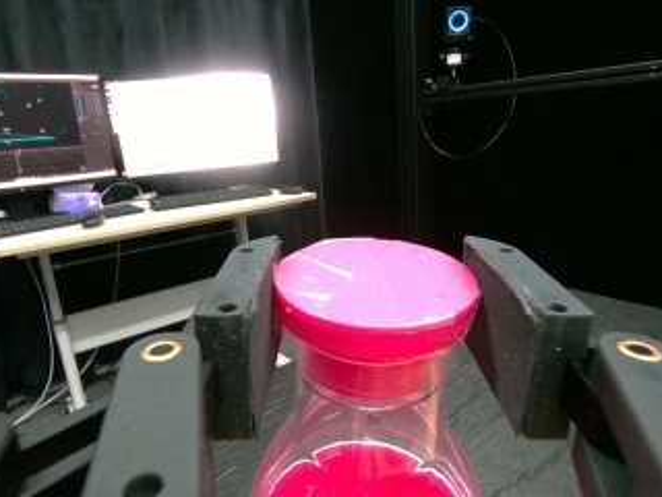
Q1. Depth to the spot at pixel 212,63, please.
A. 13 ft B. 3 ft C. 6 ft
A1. C. 6 ft

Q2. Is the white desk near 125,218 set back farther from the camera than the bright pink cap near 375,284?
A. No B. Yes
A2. B. Yes

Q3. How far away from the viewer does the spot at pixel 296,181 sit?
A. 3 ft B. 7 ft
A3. B. 7 ft

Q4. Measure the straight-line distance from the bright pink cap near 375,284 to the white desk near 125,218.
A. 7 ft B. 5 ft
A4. B. 5 ft

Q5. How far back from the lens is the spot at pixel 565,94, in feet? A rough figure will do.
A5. 4 ft

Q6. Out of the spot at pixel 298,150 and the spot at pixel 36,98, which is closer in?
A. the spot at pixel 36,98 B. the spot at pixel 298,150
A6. A. the spot at pixel 36,98

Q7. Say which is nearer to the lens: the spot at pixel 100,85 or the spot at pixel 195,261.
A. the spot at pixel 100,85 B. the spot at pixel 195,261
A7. A. the spot at pixel 100,85

